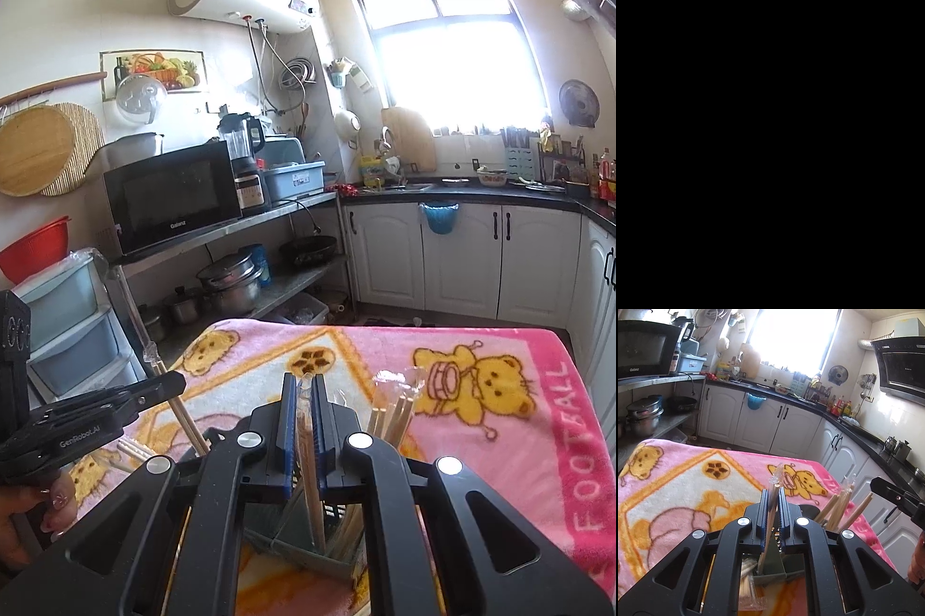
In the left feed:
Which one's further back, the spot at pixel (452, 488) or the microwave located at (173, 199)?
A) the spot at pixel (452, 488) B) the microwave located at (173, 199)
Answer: B)
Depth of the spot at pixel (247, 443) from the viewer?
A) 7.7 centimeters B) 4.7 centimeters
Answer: A)
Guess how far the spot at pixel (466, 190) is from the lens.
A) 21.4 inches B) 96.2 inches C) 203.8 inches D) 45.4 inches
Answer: D)
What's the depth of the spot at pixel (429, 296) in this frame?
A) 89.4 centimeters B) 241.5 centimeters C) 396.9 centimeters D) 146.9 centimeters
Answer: D)
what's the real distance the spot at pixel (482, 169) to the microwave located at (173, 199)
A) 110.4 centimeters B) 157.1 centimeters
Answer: B)
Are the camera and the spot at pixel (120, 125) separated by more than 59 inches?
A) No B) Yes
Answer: A)
